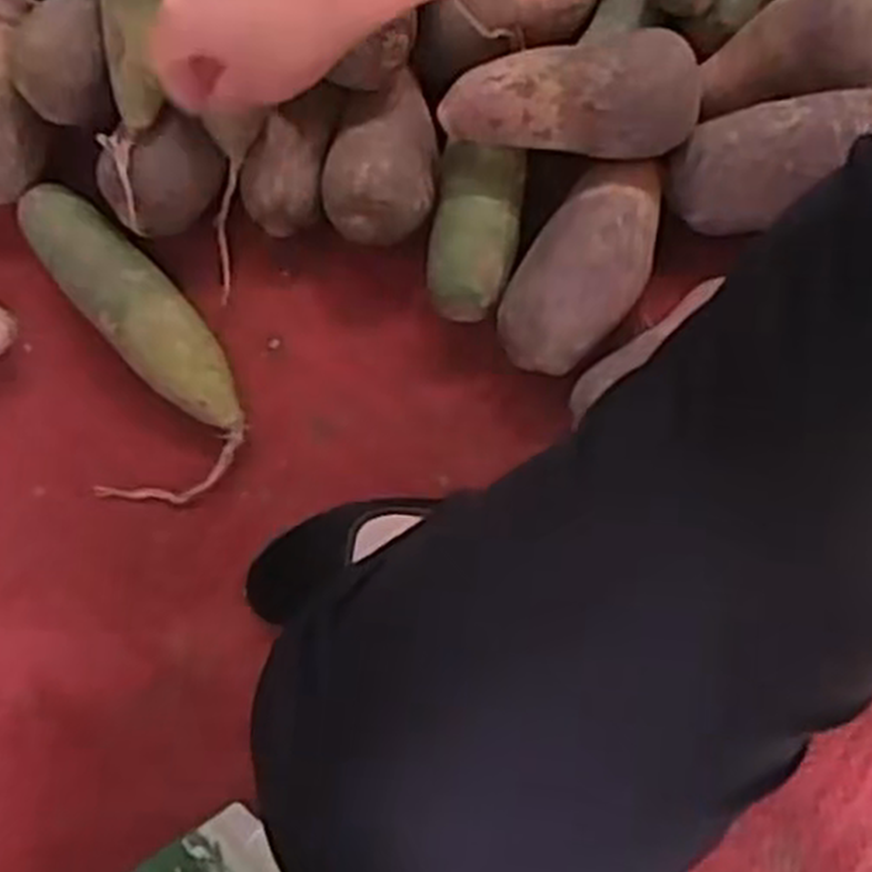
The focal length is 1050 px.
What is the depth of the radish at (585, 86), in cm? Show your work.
Edge pixels: (437, 117), (700, 88)
True span ~ 17.2 cm
Apparent span = sqrt((700 - 437)**2 + (117 - 88)**2) = 265 px
Depth = focal length * true span / apparent span = 1050 * 17.2 / 265 = 68.2 cm
